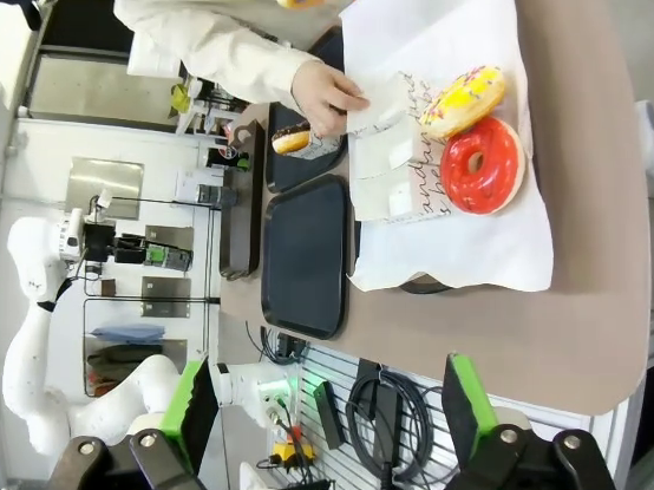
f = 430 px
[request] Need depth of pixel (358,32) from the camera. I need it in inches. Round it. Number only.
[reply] 23
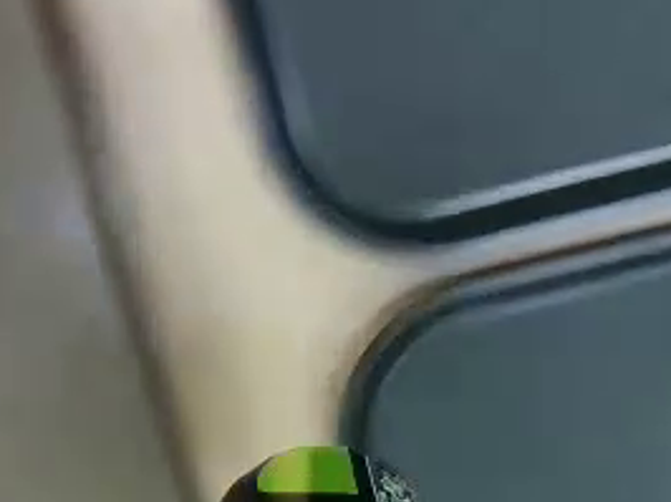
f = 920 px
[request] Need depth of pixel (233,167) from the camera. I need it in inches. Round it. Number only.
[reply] 13
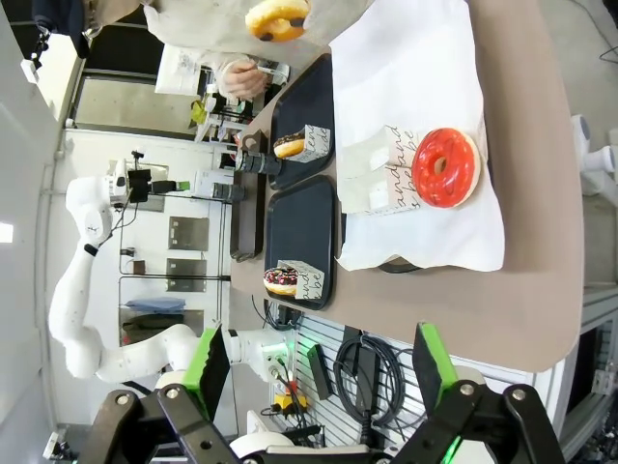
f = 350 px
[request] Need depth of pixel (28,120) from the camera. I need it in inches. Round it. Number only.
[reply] 105
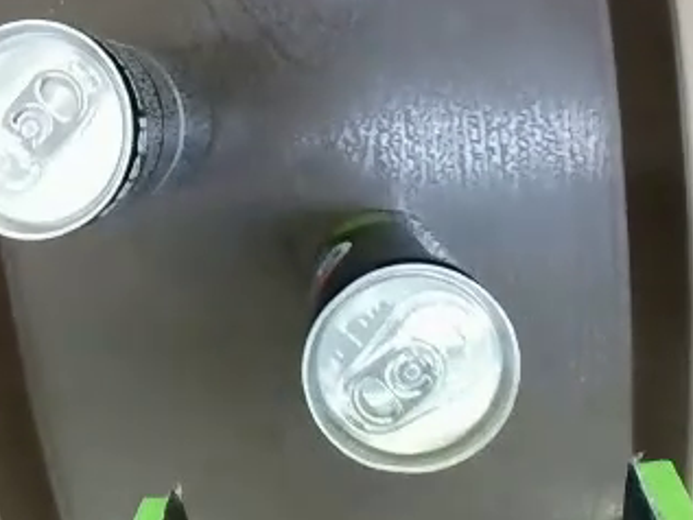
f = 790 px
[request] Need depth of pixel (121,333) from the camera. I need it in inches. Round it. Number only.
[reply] 12
